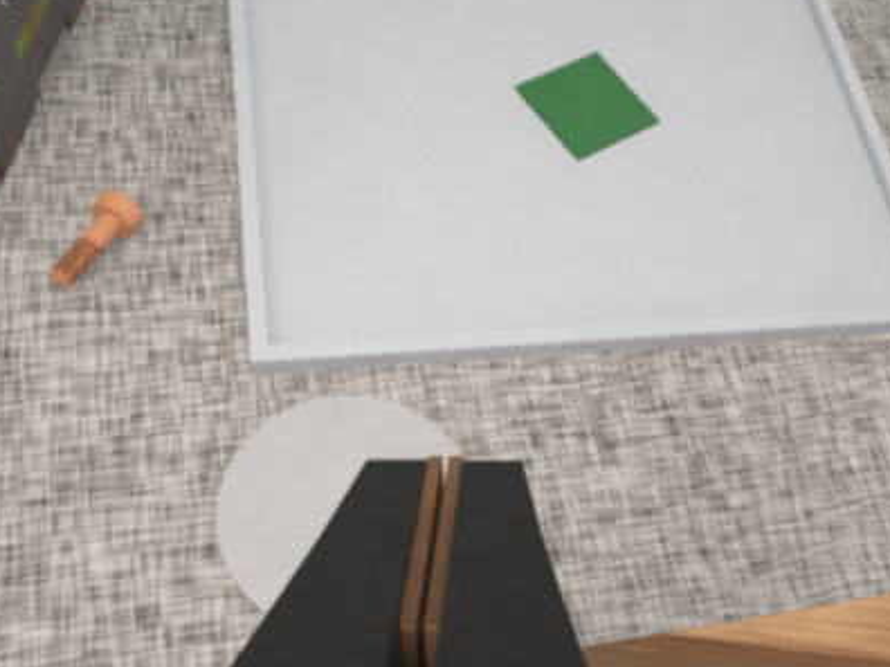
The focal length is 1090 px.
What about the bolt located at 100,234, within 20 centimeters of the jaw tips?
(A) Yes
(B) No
B

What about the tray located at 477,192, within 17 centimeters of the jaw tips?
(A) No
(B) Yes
A

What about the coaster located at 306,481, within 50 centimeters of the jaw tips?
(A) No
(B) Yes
B

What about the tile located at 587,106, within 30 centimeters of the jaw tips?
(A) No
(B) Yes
A

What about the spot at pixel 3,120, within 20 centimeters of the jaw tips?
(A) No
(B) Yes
A

